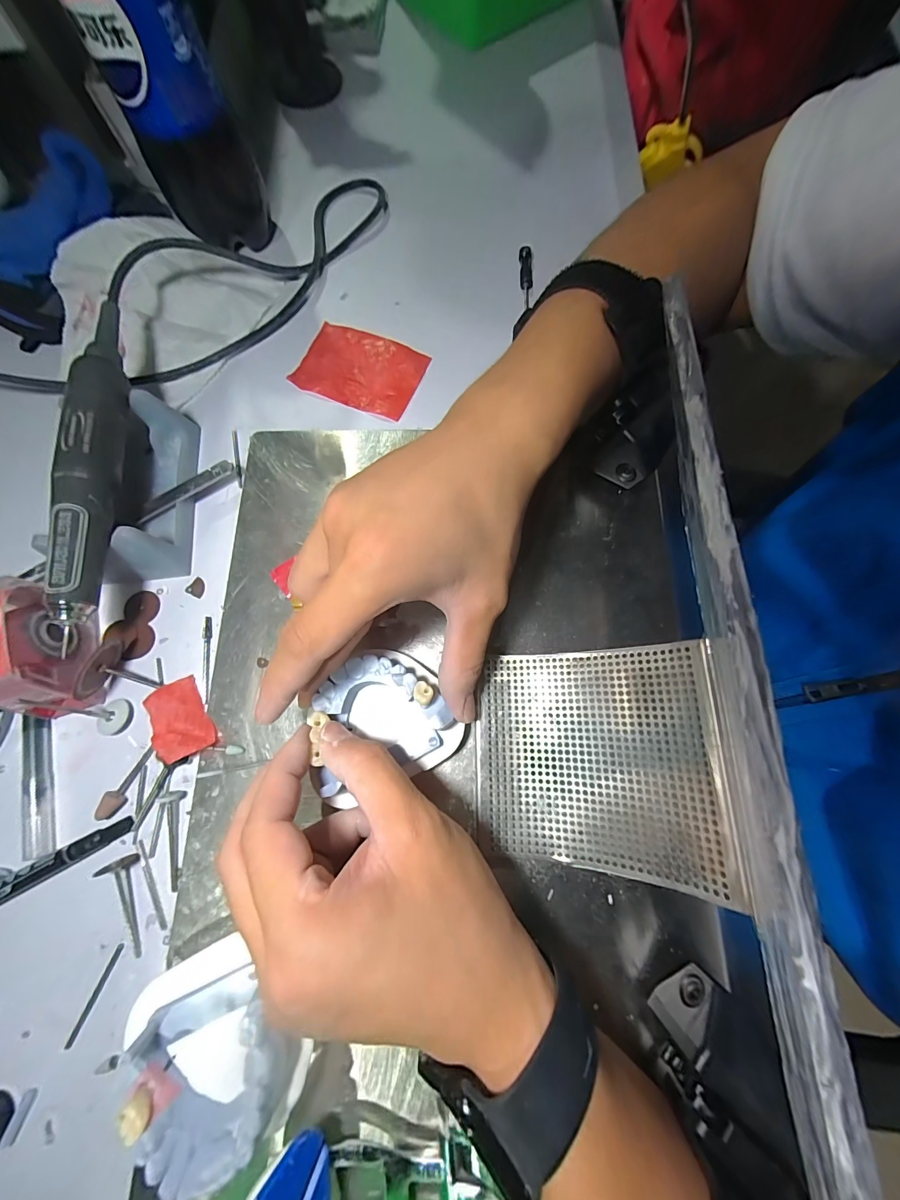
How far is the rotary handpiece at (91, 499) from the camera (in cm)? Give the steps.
Edge pixels: (109, 301), (62, 655)
Real span ≈ 19.1 cm
Apparent span = sqrt((109 - 62)^2 + (655 - 301)^2) = 357 px
Focal length ≈ 390 px
Distance from the camera = focal length * real span / apparent span = 390 * 19.1 / 357 = 20.9 cm
